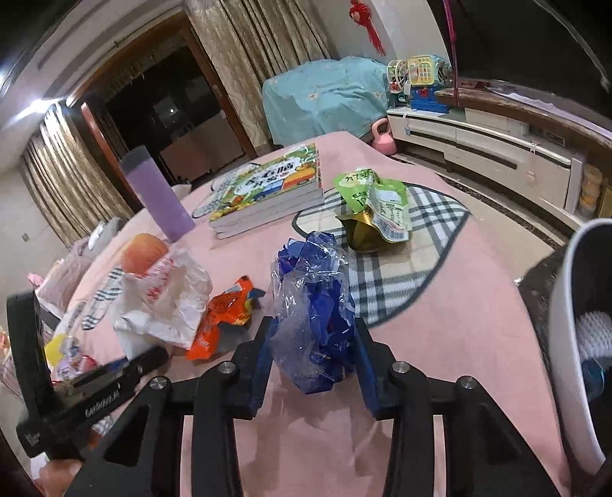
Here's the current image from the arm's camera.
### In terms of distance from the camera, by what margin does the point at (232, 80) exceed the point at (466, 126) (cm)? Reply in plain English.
The depth of the point at (232, 80) exceeds that of the point at (466, 126) by 84.0 centimetres.

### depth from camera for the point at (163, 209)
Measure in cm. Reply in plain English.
The scene depth at the point at (163, 209) is 35.9 centimetres.

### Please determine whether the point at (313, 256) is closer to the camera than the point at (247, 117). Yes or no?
yes

